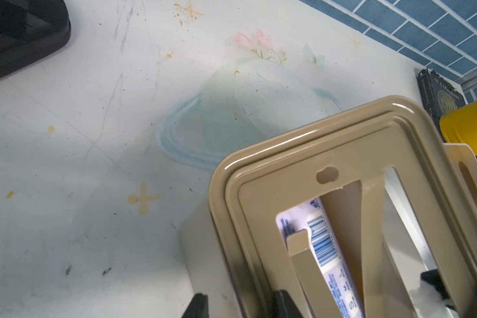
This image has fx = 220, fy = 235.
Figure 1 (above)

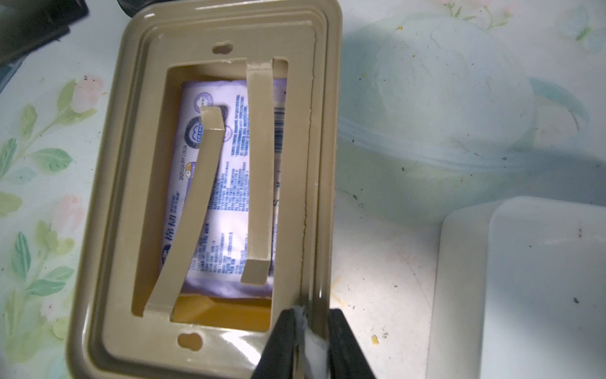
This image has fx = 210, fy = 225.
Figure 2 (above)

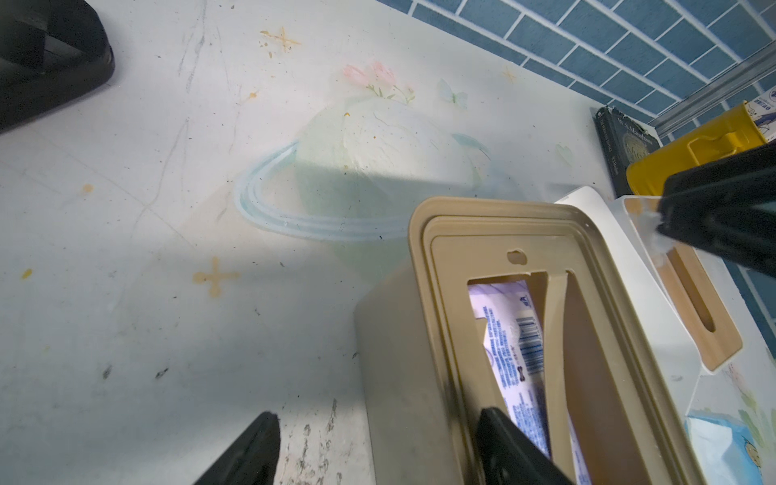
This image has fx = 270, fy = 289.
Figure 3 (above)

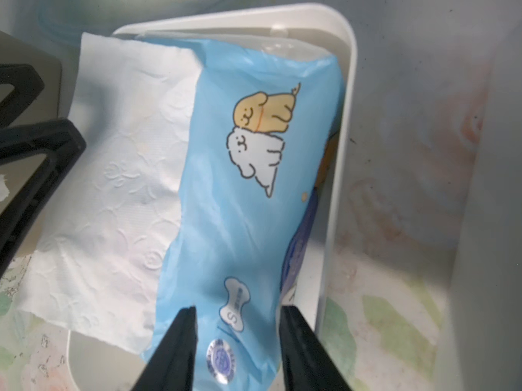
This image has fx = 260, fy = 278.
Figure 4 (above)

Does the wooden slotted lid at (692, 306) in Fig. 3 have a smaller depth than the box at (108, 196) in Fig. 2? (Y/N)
N
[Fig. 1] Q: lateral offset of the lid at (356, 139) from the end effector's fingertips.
right by 0.060 m
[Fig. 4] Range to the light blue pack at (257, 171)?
0.100 m
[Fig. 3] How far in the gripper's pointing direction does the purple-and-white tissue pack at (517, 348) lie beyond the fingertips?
0.031 m
